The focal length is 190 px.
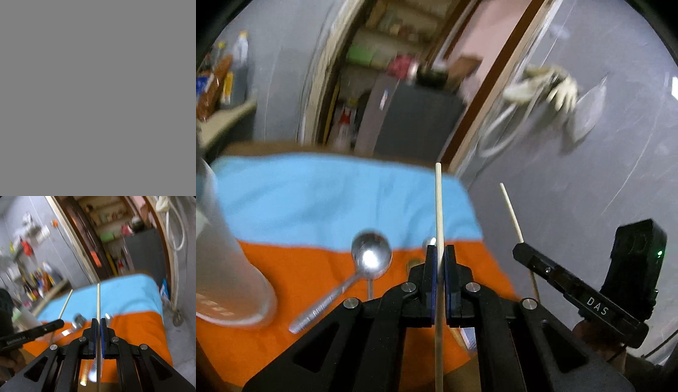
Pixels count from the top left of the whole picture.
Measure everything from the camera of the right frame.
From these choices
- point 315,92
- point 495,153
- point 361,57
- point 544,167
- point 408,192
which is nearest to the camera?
point 408,192

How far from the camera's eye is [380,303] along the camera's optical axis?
0.227ft

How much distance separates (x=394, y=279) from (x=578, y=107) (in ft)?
2.522

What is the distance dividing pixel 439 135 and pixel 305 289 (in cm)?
120.4

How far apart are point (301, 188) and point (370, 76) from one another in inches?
68.93

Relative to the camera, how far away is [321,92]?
442 mm

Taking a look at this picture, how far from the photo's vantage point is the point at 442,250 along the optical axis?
0.119 meters

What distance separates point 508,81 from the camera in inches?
26.18

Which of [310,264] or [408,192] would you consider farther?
[408,192]

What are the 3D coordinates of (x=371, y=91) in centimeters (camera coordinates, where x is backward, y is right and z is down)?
(-114.4, -49.8, -84.7)

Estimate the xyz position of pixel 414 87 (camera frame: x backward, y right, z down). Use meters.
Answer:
(-0.865, -0.128, -0.635)

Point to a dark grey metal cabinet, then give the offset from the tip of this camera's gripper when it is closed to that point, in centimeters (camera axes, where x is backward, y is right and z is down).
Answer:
(413,121), offset (-89.2, -15.0, -52.6)

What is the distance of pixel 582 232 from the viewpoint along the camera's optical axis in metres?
0.528

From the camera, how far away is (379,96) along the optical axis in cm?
100.1

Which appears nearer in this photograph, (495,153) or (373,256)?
(373,256)

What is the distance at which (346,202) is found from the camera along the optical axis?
222 millimetres

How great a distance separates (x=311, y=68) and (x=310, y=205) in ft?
1.694

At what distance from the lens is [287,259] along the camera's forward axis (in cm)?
13.4
